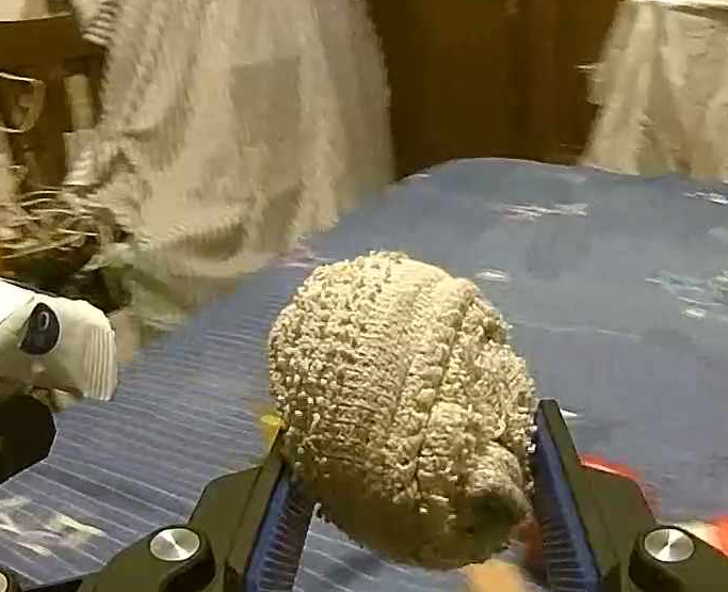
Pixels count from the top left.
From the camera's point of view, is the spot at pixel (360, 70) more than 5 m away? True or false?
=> False
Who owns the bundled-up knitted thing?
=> Can't tell from the photo.
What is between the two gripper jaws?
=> A bunched-up, cream-coloured knitted item is between the jaws.
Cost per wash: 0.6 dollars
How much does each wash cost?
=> 0.6 dollars
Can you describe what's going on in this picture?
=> A black and blue gripper holds a balled-up beige knitted item above a blue patterned cloth surface, with pale draped fabric and dark wood in the background.
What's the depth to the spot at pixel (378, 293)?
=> 0.11 m
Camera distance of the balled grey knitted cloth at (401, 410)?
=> 0.10 m
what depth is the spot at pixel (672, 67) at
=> 1.36 m
